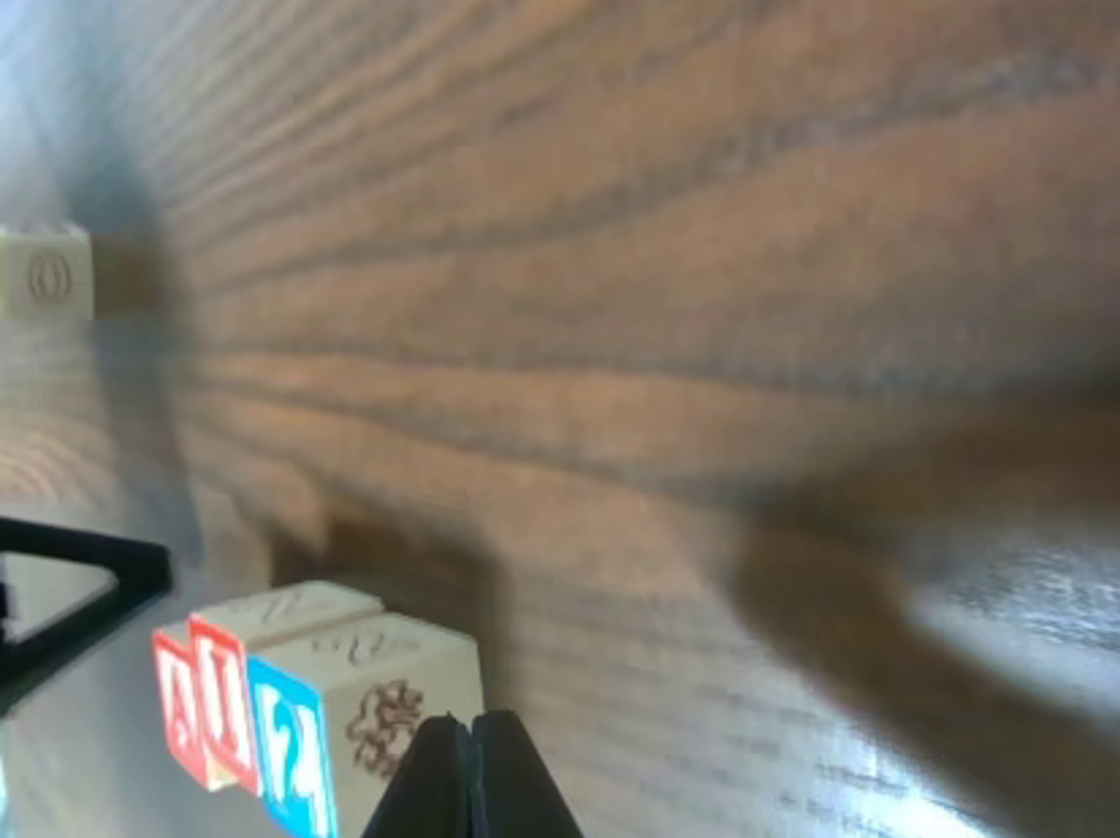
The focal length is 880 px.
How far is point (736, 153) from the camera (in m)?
0.09
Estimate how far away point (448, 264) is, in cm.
14.0
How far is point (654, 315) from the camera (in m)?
0.11
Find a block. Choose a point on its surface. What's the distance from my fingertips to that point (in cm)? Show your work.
Where the fingertips would meet: at (456, 780), depth: about 9.5 cm
Block: at (378, 673), depth: about 13.6 cm
Ahead = object depth - fingertip depth = 13.6 - 9.5 = 4.1 cm
Right of the fingertips: about -1.2 cm
Down from the fingertips: about -0.1 cm
Distance = sqrt(ahead^2 + right^2 + down^2) = sqrt(4.1^2 + (-1.2)^2 + (-0.1)^2) = 4.3 cm
